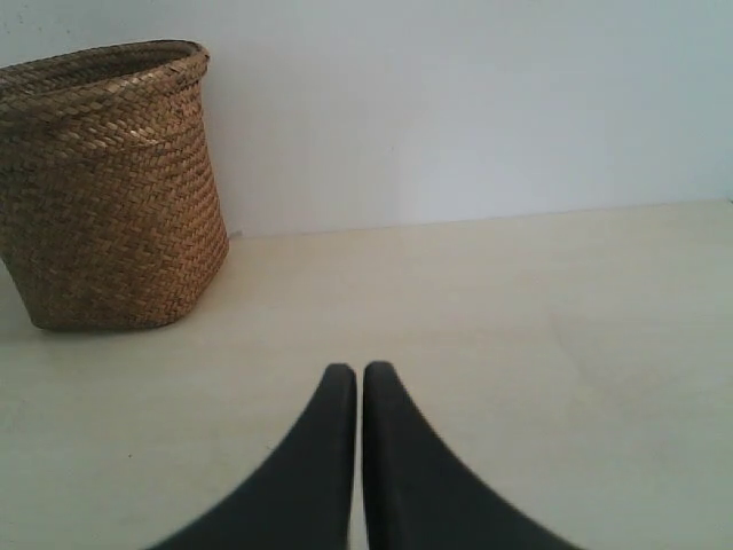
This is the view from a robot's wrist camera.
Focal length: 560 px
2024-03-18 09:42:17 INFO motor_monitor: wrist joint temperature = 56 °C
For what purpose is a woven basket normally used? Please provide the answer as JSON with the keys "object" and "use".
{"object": "woven basket", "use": "storing or carrying items"}
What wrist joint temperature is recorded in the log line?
56 °C
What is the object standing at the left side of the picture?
The object at the left side of the picture is a woven basket.
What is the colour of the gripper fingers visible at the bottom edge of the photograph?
Black or dark grey
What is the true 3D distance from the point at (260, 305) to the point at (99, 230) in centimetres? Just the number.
15.9
